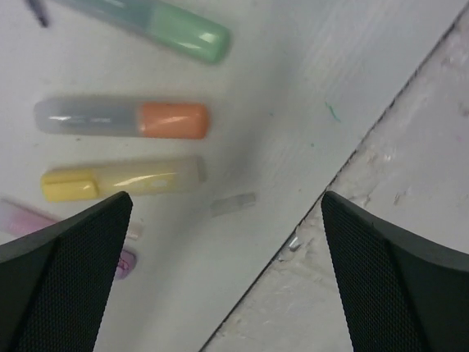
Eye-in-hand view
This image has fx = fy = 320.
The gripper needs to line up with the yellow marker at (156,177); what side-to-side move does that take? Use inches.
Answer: left by 2.0 in
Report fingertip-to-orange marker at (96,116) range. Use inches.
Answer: ~4.7 in
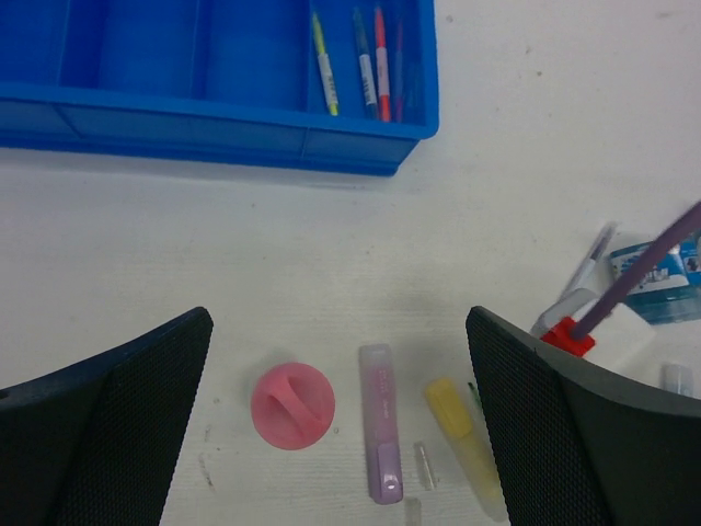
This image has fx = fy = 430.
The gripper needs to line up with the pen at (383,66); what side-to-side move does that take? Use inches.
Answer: right by 1.3 in
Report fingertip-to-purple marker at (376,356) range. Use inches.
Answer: ~7.6 in
